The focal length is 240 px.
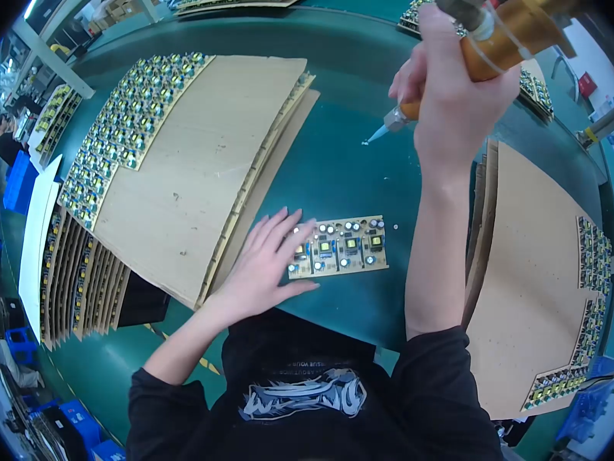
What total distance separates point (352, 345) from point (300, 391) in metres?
0.133

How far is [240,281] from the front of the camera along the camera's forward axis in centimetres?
27.8

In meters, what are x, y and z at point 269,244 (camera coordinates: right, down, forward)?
(-0.047, 0.018, 0.296)

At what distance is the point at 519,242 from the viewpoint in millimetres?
230

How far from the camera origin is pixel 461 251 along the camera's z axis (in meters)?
0.175

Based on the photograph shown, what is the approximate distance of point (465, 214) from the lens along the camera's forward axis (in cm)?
14.4

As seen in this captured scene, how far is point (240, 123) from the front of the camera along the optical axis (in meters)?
0.312

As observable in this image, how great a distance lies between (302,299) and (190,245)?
6.69 inches

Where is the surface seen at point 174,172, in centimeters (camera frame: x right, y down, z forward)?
(-19.9, -8.9, 31.0)

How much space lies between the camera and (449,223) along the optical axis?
0.486 ft

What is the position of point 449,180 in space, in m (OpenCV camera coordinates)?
(0.088, -0.031, 0.125)

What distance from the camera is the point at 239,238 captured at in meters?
0.332

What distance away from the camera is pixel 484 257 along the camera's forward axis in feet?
0.860

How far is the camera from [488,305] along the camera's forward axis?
0.227 metres
